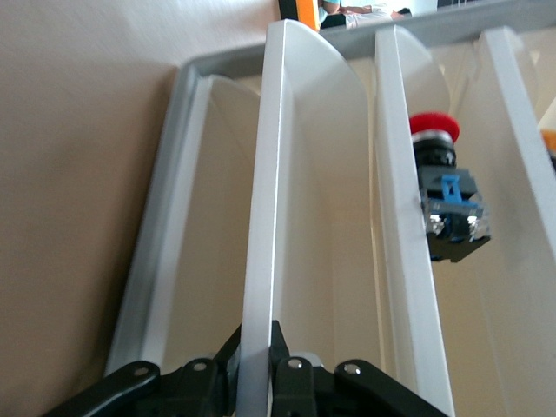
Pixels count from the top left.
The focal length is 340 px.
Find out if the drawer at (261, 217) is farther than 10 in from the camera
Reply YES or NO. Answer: NO
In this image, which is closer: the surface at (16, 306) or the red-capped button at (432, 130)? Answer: surface at (16, 306)
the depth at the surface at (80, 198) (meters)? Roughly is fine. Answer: 0.16
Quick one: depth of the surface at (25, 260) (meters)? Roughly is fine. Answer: 0.13
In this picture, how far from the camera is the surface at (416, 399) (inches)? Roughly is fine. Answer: 4
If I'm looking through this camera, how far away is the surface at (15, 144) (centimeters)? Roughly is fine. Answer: 13
